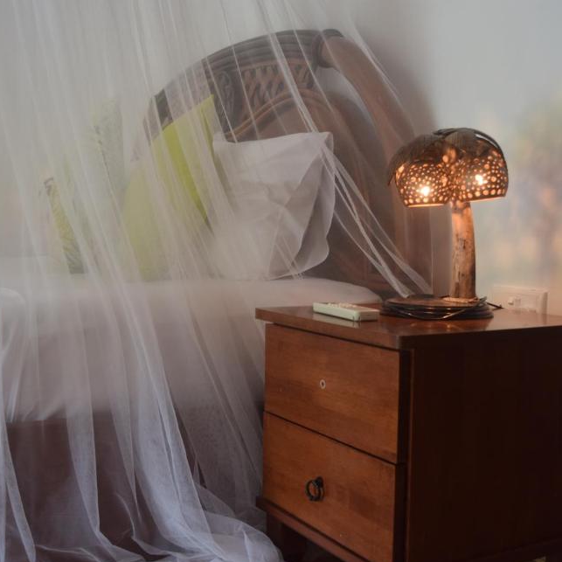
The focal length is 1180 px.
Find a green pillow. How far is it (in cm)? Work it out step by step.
Pixel: (174, 183)
Opposite edges: (141, 273), (208, 98)
Apparent size = √((208 - 141)² + (273 - 98)²) = 187 px
True size ≈ 42.6 cm
Depth = focal length · true size / apparent size = 1180 · 42.6 / 187 = 268.8 cm
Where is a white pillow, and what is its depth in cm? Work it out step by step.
Pixel: (274, 206)
Opposite edges: (248, 279), (297, 135)
Apparent size = √((297 - 248)² + (279 - 135)²) = 152 px
True size ≈ 36.7 cm
Depth = focal length · true size / apparent size = 1180 · 36.7 / 152 = 284.9 cm
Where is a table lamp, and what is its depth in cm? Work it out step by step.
Pixel: (455, 188)
Opposite edges: (448, 317), (452, 128)
Apparent size = √((452 - 448)² + (317 - 128)²) = 189 px
True size ≈ 39.6 cm
Depth = focal length · true size / apparent size = 1180 · 39.6 / 189 = 247.2 cm
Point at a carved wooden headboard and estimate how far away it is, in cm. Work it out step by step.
Pixel: (329, 110)
Opposite edges: (238, 43), (426, 266)
Apparent size = √((426 - 238)² + (266 - 43)²) = 292 px
True size ≈ 71.7 cm
Depth = focal length · true size / apparent size = 1180 · 71.7 / 292 = 289.7 cm
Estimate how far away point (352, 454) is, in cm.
239.7
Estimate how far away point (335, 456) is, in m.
2.445
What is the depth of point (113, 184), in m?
2.597
